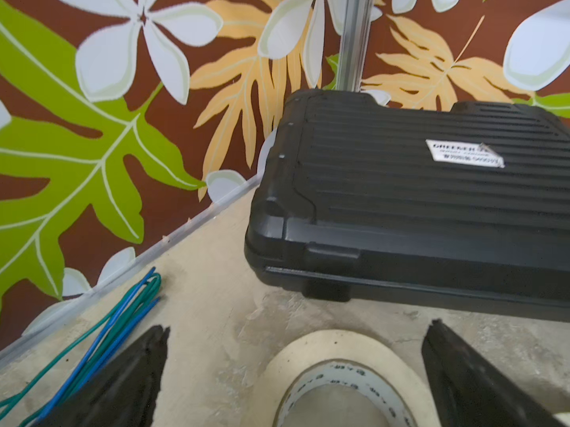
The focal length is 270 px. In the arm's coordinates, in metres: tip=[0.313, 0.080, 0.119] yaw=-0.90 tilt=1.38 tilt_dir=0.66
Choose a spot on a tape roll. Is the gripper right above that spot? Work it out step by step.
Tape roll: pixel (329, 357)
Going straight down, the gripper lands at: (296, 385)
Error right in the image: about 0.021 m
Error up in the image: about 0.025 m
Image right, in the arm's axes = (cos(yaw), sin(yaw)) = (cos(-0.90), sin(-0.90)) = (0.622, -0.783)
Image up, in the arm's axes = (-sin(yaw), cos(yaw)) = (0.783, 0.622)
Move = error right * image right + error up * image up = 0.021 * (0.622, -0.783) + 0.025 * (0.783, 0.622) = (0.033, -0.001) m
New position = tip + move = (0.313, 0.080) + (0.033, -0.001) = (0.346, 0.079) m
Length of the move = sqrt(0.033^2 + (-0.001)^2) = 0.033 m
Lined up (within 0.02 m)? 0.033 >= 0.02, so no
